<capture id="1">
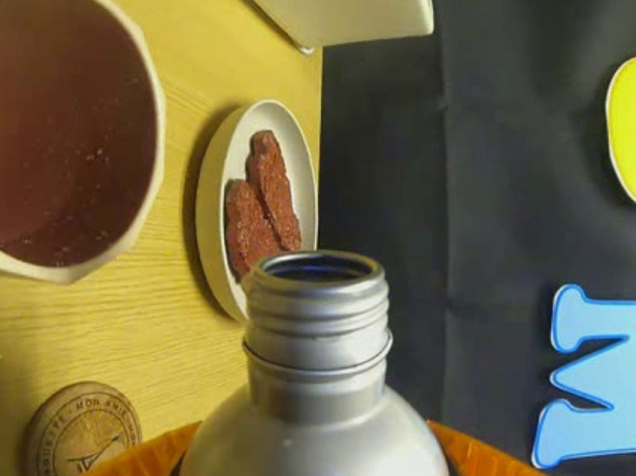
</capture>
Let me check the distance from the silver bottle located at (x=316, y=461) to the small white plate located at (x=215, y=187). Around 262 millimeters.
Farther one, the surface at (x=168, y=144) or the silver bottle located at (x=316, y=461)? The surface at (x=168, y=144).
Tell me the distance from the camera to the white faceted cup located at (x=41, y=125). Around 140 millimeters.
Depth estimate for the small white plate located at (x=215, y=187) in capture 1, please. Around 326 millimeters.
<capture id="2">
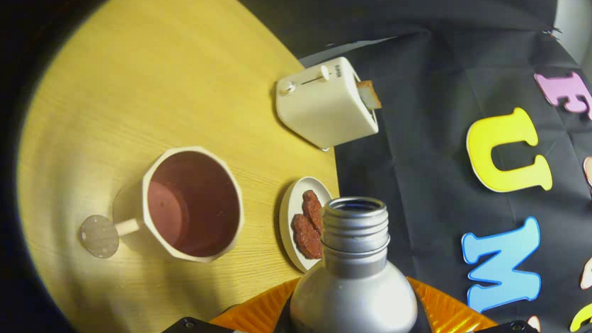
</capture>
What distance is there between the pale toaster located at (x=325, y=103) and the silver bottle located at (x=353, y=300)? Around 376 millimeters.
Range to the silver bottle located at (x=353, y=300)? Around 78 millimeters.
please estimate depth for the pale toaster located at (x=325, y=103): Around 400 millimeters.
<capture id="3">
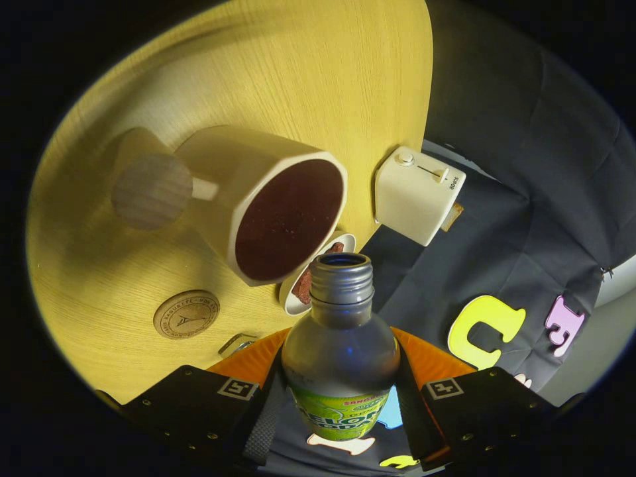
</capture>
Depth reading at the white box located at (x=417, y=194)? Around 353 millimeters.
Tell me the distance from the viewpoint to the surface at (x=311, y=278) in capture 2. Around 98 millimeters.
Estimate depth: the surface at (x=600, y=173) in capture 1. Around 616 millimeters.
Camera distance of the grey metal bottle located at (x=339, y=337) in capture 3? Around 89 millimeters.
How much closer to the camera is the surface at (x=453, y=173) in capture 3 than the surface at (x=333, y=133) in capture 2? 171 millimeters.
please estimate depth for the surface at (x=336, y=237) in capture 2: Around 86 millimeters.
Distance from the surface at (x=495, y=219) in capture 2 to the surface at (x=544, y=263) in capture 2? Around 276 millimeters.
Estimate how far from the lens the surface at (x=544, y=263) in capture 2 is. Around 327 millimeters.
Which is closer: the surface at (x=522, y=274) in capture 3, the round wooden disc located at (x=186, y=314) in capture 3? The round wooden disc located at (x=186, y=314) in capture 3.
